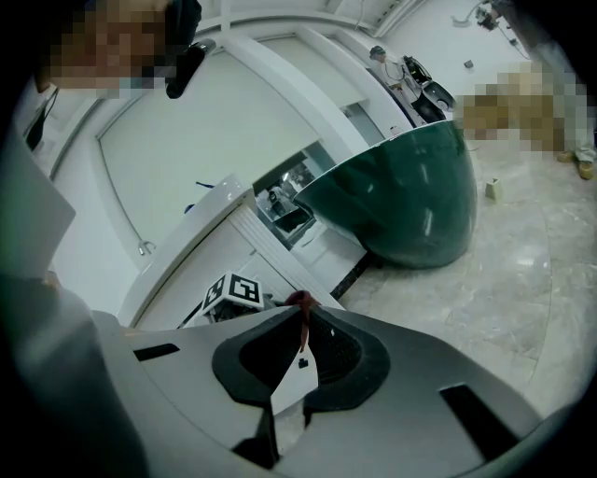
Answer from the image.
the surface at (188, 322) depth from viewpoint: 10.3 inches
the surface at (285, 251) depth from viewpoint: 13.0 inches
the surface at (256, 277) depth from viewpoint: 12.3 inches
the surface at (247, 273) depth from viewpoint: 12.1 inches
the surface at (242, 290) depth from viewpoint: 8.4 inches
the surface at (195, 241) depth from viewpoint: 9.7 inches
